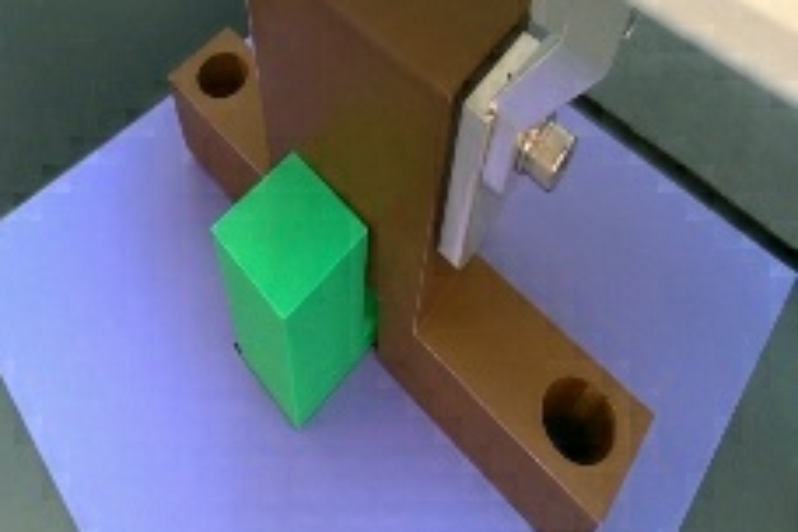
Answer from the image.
Operator: Looking at the green U-shaped block near 292,257, how wide is it in centimeters?
Robot: approx. 6.1 cm
